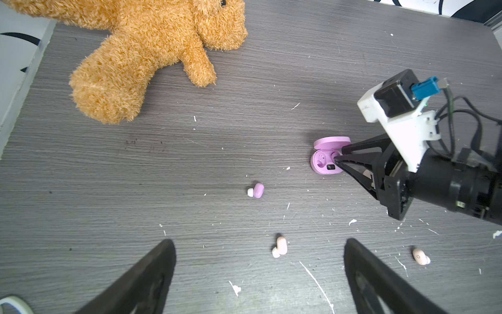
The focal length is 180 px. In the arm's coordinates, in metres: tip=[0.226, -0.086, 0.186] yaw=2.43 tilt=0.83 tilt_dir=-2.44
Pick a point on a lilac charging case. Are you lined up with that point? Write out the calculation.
Lilac charging case: pixel (326, 145)
Going straight down, the gripper lands at: (235, 231)
Offset right in the picture ≈ 0.142 m
Offset up in the picture ≈ 0.120 m
Picture right, in the arm's axes = (cos(yaw), sin(yaw)) = (cos(2.43), sin(2.43)) = (-0.757, 0.653)
Picture up, in the arm's axes = (-sin(yaw), cos(yaw)) = (-0.653, -0.757)
Move = offset right × picture right + offset up × picture up = 0.142 × (-0.757, 0.653) + 0.120 × (-0.653, -0.757) = (-0.186, 0.002) m
Goal = tip + move = (0.226, -0.086) + (-0.186, 0.002) = (0.040, -0.084) m
Distance to move = √((-0.186)² + 0.002²) = 0.186 m
Lined up (within 0.02 m)? 0.186 ≥ 0.02, so no
